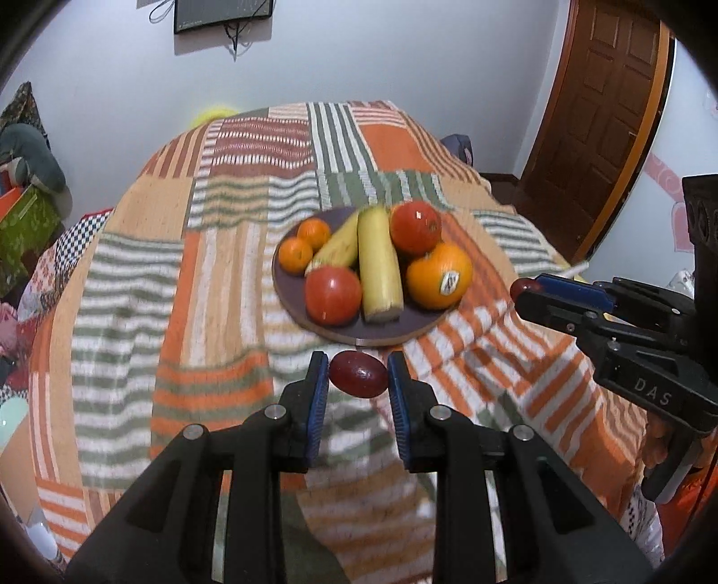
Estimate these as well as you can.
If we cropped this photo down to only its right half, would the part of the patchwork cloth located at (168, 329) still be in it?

no

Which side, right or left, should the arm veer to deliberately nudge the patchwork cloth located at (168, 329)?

left

